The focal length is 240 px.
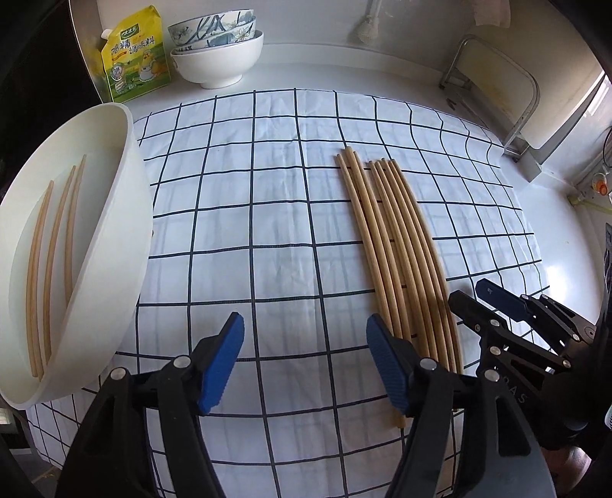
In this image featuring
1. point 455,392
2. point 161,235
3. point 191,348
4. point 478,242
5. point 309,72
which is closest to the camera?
point 455,392

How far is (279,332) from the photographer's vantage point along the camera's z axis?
14.9 cm

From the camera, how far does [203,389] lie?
0.226ft

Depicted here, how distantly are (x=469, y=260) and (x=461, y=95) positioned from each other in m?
0.387

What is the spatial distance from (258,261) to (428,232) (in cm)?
14.6

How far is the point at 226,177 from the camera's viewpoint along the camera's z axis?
0.634ft

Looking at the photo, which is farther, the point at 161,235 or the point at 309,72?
the point at 309,72

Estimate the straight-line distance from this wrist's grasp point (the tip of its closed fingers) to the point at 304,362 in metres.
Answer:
0.036

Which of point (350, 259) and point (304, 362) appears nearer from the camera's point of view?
point (304, 362)

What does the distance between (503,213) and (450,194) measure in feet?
0.310

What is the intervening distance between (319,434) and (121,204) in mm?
187

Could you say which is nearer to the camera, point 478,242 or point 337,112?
point 478,242

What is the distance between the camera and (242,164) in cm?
20.1

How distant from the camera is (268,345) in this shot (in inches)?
5.71

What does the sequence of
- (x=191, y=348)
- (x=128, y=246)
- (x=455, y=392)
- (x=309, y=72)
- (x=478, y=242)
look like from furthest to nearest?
1. (x=309, y=72)
2. (x=478, y=242)
3. (x=191, y=348)
4. (x=128, y=246)
5. (x=455, y=392)

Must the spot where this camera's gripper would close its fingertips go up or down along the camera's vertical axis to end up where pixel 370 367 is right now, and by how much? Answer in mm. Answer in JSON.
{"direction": "down", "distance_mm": 42}

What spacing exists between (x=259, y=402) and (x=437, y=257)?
177 mm

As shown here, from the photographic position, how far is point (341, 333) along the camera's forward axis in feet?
0.502

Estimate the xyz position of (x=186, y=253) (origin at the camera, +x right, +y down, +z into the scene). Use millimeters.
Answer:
(-91, -2, 164)

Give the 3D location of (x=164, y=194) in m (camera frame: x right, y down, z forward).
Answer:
(-0.131, -0.058, 0.184)

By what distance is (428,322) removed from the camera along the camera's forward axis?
15.6 cm

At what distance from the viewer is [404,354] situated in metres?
0.084

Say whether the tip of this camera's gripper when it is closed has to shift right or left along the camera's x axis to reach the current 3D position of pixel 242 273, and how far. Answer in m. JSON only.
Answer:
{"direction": "left", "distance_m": 0.044}

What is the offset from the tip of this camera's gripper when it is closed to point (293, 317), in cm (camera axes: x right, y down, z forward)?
(-0.8, 0.6, 2.3)

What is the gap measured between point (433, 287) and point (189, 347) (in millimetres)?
189

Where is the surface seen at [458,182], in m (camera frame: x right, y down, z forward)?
(0.180, -0.088, 0.223)

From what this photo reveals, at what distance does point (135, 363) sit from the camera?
0.417ft
